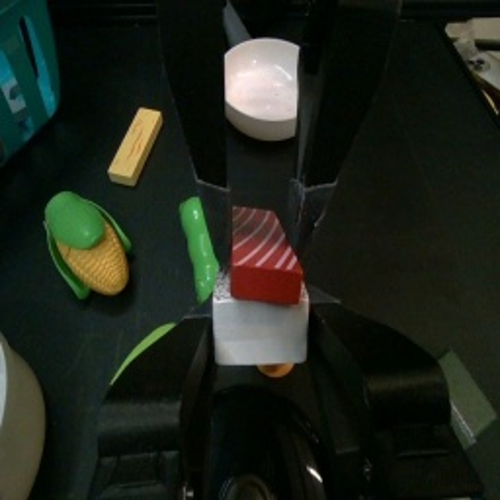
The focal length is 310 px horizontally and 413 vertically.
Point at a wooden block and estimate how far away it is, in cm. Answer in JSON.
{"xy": [135, 143], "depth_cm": 30.2}
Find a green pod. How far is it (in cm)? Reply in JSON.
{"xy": [200, 249], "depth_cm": 23.4}
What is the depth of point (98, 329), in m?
0.232
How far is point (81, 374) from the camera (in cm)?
21.8
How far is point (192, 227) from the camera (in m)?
0.242
